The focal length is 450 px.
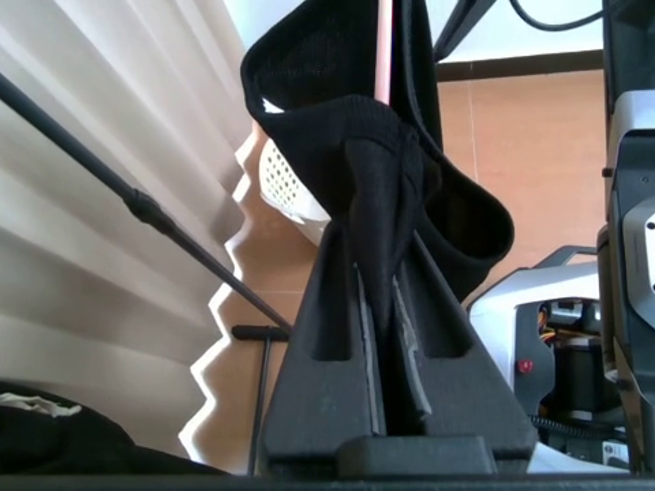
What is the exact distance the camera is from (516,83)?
5.066 ft

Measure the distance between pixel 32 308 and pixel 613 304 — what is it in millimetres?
840

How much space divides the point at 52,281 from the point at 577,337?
3.626 feet

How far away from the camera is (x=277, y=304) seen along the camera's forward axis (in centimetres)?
141.0

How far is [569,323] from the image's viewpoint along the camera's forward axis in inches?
41.24

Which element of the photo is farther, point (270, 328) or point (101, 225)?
point (270, 328)

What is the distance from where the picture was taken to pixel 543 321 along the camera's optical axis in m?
1.03

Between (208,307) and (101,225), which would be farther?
(208,307)

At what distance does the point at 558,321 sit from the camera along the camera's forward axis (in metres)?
1.05

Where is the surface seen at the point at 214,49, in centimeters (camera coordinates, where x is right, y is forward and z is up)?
(-30.2, 119.2, 52.6)

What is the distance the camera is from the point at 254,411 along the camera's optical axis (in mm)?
1288

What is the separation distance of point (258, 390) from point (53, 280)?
696mm

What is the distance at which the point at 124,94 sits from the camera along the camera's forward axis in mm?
905

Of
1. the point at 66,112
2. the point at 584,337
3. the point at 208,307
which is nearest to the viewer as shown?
the point at 66,112

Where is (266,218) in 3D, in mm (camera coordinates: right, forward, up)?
(-212, 1559, 94)

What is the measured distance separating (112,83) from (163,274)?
16.96 inches

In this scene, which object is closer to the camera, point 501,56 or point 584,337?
point 584,337

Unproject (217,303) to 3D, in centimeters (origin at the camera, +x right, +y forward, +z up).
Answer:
(-34.7, 141.0, -18.3)

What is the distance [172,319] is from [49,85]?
58.3cm

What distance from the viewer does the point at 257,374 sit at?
133.4 centimetres

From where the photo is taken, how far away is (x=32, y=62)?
0.73 meters

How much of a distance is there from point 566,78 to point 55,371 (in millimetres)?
1691

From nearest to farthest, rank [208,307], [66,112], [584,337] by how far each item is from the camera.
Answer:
[66,112], [584,337], [208,307]
